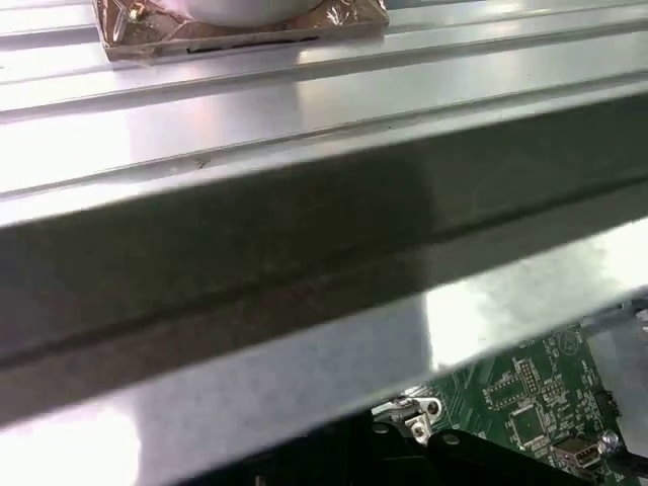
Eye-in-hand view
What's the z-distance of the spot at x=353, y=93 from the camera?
It's about 23.7 centimetres away.
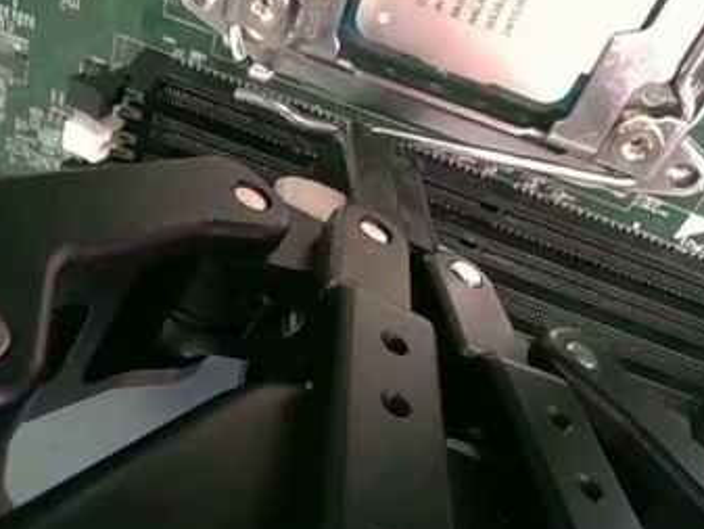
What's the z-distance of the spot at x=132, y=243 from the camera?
It's about 9.1 centimetres away.
